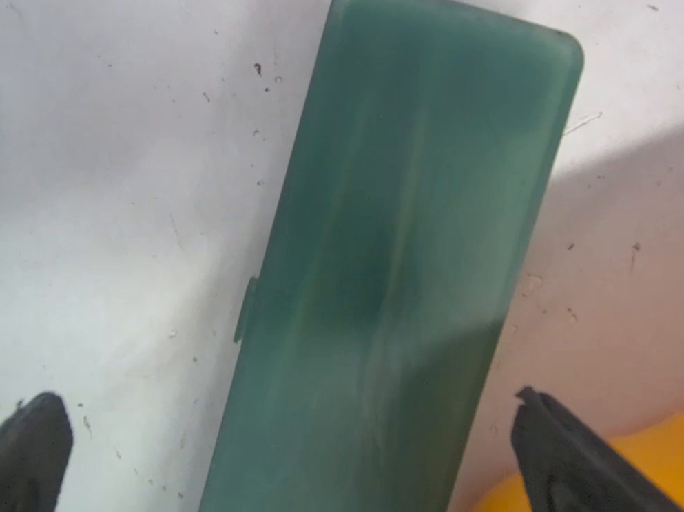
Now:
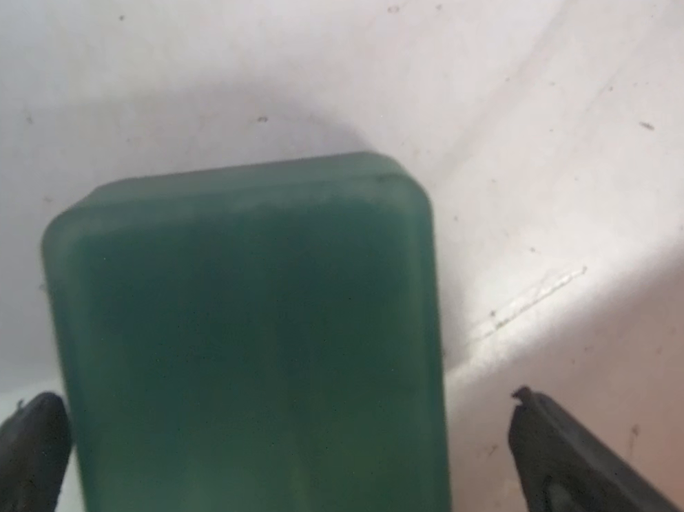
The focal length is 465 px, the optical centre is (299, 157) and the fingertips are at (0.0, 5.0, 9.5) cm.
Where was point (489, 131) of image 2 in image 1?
[532, 4]
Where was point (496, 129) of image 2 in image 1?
[537, 3]
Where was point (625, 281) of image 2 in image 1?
[632, 127]
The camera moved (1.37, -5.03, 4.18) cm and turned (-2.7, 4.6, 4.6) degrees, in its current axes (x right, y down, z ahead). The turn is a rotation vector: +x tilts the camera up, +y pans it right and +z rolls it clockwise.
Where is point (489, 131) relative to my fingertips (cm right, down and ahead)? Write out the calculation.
Match in image 1: (532, 4)
Lens distortion: small
Corrected for the turn = (532, 4) rotated by (2.7, -4.6, -4.6) degrees = (477, -31)
Disparity in y = -31 - 131 = -162 px
Pixels from centre = -31 - 157 = -188 px
Depth = (focal length * move down - pixels from centre * move ahead) / disparity = (465 * (-5.03) - (-188) * 4.18) / (-162) = (-2338.95 - (-785.84)) / (-162) = -1553.11 / (-162) = 9.6 cm
Right of the camera = (x - centre x) * depth / focal length = (489 - 299) * 9.6 / 465 = 3.9 cm
Down from the camera = (y - centre y) * depth / focal length = (131 - 157) * 9.6 / 465 = -0.5 cm
Offset = (right, down, depth) - fingertips = (3.9, -0.5, 9.6) - (0.0, 5.0, 9.5) = (3.9, -5.5, 0.1) cm
Would the fingertips close on that exact spot? no
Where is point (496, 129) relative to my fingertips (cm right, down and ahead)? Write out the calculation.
Match in image 1: (537, 3)
Lens distortion: small
Corrected for the turn = (537, 3) rotated by (2.7, -4.6, -4.6) degrees = (482, -33)
Disparity in y = -33 - 129 = -162 px
Pixels from centre = -33 - 157 = -190 px
Depth = (focal length * move down - pixels from centre * move ahead) / disparity = (465 * (-5.03) - (-190) * 4.18) / (-162) = (-2338.95 - (-794.2)) / (-162) = -1544.75 / (-162) = 9.5 cm
Right of the camera = (x - centre x) * depth / focal length = (496 - 299) * 9.5 / 465 = 4.0 cm
Down from the camera = (y - centre y) * depth / focal length = (129 - 157) * 9.5 / 465 = -0.6 cm
Offset = (right, down, depth) - fingertips = (4.0, -0.6, 9.5) - (0.0, 5.0, 9.5) = (4.0, -5.6, 0.0) cm
Would the fingertips close on that exact spot? no
